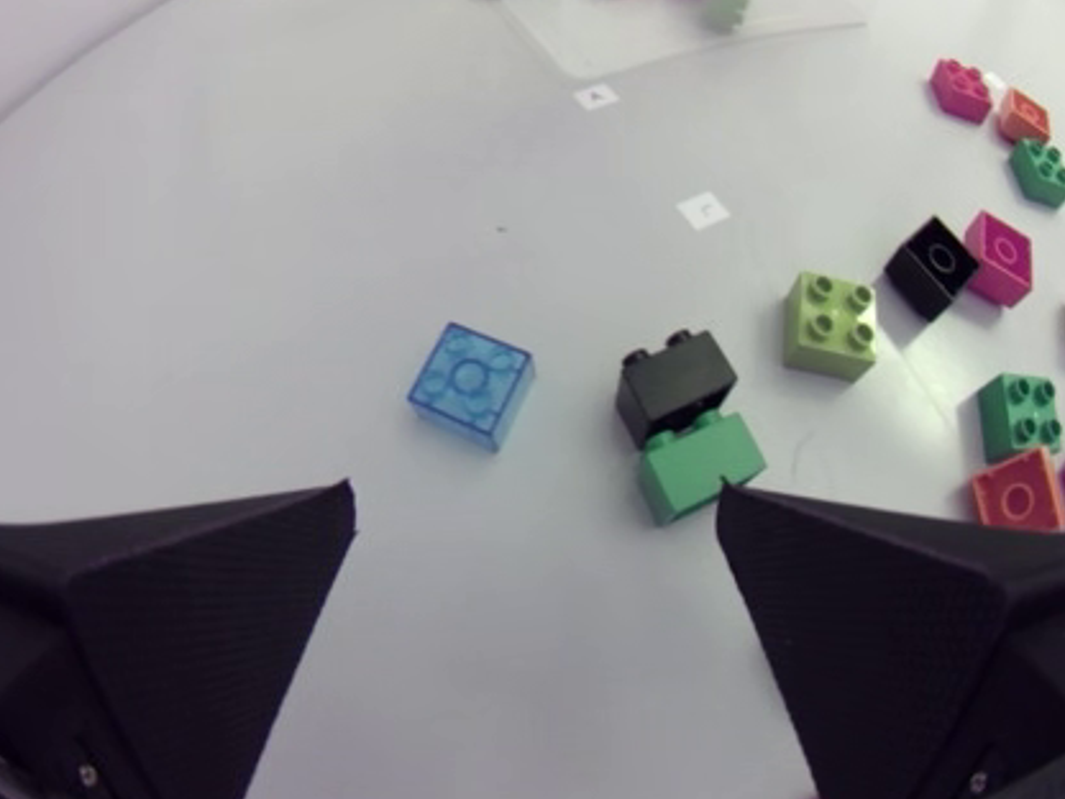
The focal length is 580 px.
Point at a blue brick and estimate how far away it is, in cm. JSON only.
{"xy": [474, 385], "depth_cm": 18.6}
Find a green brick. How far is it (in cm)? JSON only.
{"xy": [700, 464], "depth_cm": 15.8}
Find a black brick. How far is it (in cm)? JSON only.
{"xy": [674, 385], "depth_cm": 16.8}
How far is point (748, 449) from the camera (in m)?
0.158
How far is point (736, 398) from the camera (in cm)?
19.7
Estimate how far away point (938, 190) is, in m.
0.234
